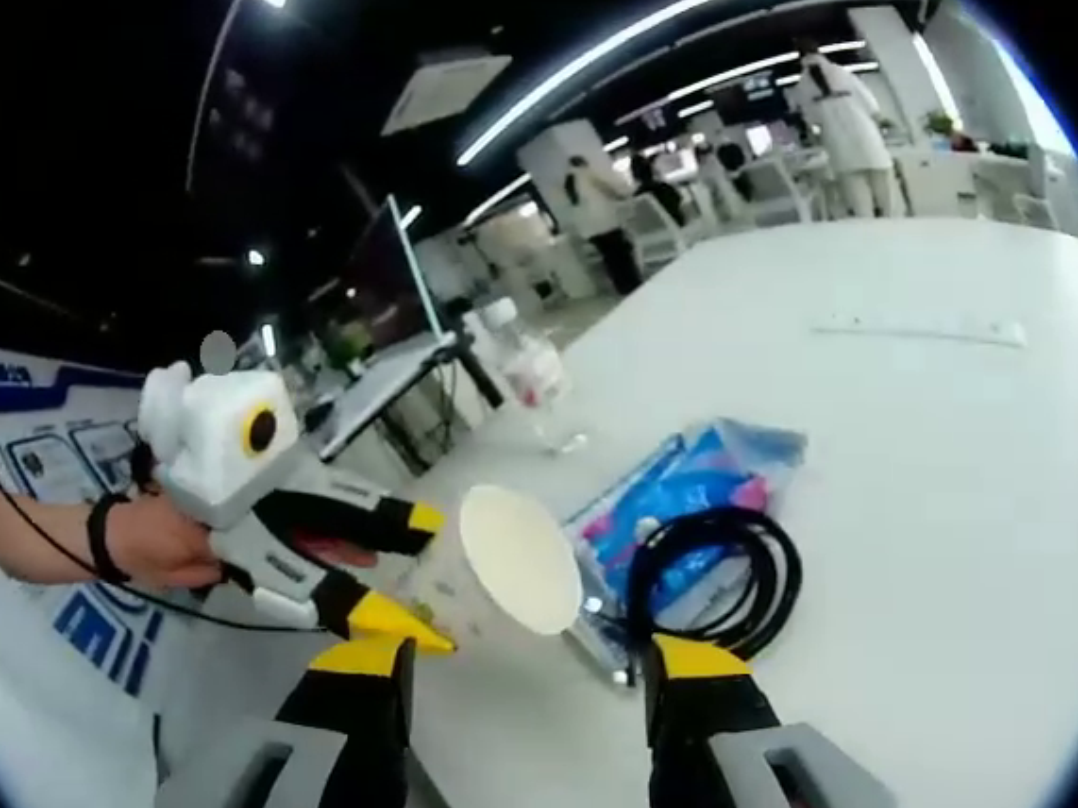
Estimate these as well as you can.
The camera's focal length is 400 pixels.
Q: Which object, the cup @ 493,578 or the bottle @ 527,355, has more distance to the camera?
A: the bottle
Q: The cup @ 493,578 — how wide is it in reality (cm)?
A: My estimate is 7 cm.
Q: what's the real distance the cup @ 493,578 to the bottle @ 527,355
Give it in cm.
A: 28 cm or so.
